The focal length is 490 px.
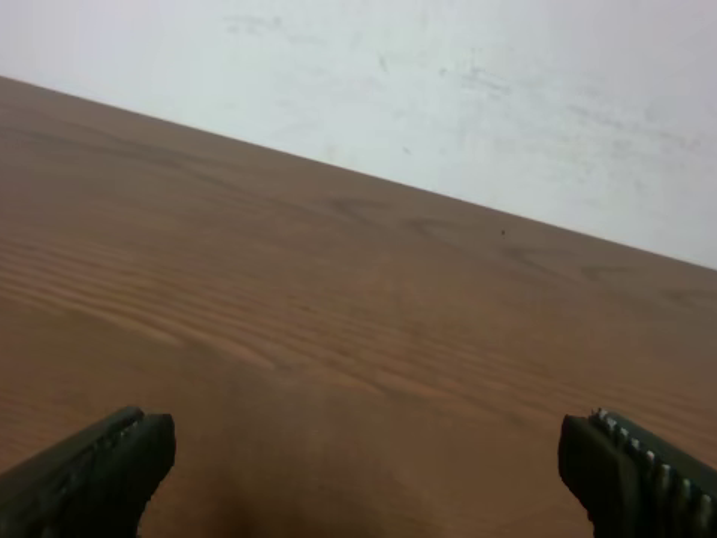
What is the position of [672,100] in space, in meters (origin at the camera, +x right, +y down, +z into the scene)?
(0.352, -0.188, 0.529)

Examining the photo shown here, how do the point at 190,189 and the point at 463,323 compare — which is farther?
the point at 190,189

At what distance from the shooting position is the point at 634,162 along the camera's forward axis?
1.868 feet

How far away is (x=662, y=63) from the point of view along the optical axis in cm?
51.1

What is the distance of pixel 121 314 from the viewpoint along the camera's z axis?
32.6cm

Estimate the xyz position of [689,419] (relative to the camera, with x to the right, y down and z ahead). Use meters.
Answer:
(0.261, 0.119, 0.373)

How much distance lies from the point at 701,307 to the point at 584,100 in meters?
0.268

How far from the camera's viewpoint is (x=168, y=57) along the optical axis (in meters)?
0.567

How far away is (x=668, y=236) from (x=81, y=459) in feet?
2.303

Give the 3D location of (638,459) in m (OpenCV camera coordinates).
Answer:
(0.044, 0.030, 0.074)

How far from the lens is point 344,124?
0.586 meters

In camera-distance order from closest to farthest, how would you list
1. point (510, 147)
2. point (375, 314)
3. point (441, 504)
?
1. point (441, 504)
2. point (375, 314)
3. point (510, 147)

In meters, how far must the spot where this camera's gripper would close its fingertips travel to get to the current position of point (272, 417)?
0.207

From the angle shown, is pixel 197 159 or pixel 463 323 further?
pixel 197 159

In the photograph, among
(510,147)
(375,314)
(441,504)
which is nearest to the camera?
(441,504)

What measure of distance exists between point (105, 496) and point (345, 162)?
56.1 centimetres

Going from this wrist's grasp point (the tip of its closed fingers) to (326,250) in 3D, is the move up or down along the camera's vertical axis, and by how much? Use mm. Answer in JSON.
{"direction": "up", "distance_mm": 51}

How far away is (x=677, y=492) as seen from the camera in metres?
0.065

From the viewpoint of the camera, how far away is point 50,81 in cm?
59.7

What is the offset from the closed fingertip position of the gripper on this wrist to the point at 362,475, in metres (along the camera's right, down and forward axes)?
(0.001, 0.082, 0.175)

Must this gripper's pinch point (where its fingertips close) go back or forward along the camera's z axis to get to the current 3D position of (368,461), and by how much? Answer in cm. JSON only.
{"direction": "forward", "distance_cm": 18.4}

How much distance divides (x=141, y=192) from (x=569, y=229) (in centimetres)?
50.7

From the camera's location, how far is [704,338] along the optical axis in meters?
0.479

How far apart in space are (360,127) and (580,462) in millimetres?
535

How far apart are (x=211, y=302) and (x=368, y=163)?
31.9 cm

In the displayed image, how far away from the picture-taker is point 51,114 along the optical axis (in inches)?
21.52

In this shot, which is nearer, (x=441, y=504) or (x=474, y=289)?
(x=441, y=504)
